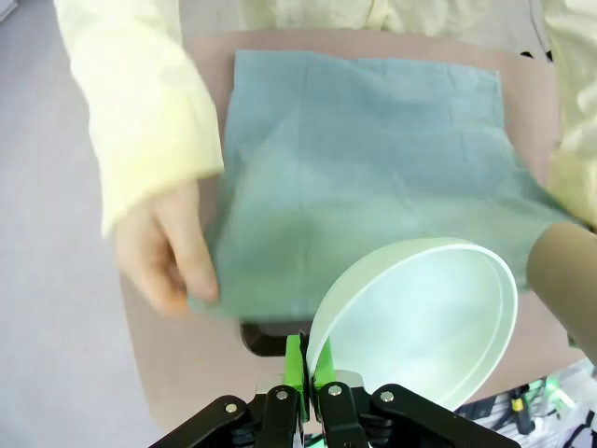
pixel (456, 110) or pixel (438, 357) in front - Pixel (438, 357).
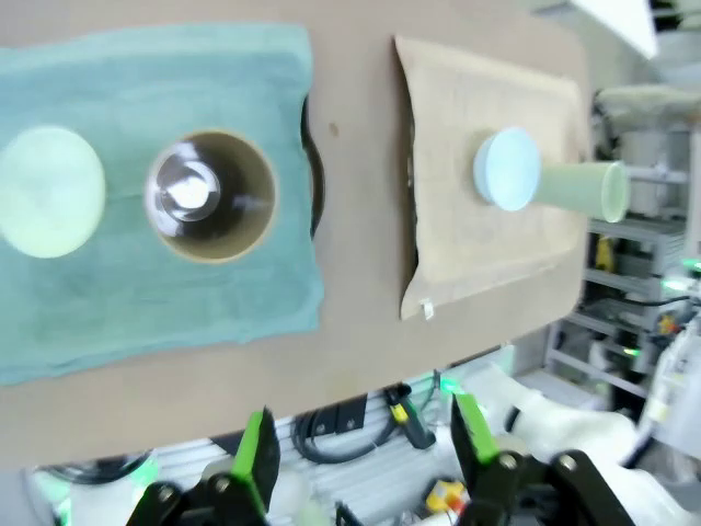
pixel (371, 300) or pixel (153, 445) in front - Pixel (153, 445).
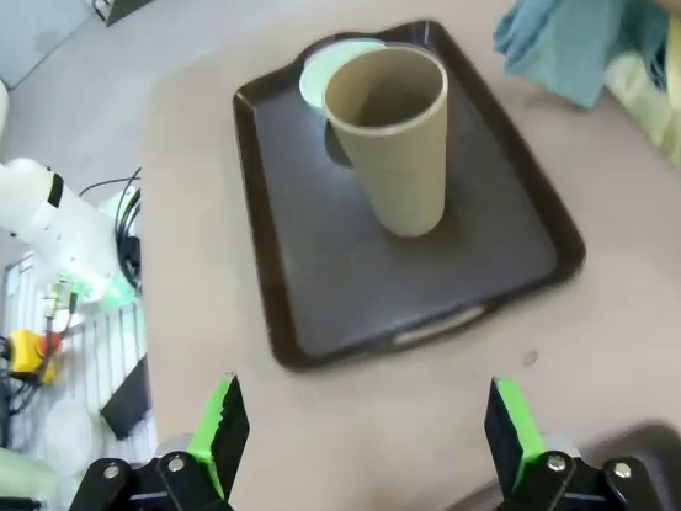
pixel (303, 84) or pixel (592, 398) in front - Pixel (592, 398).
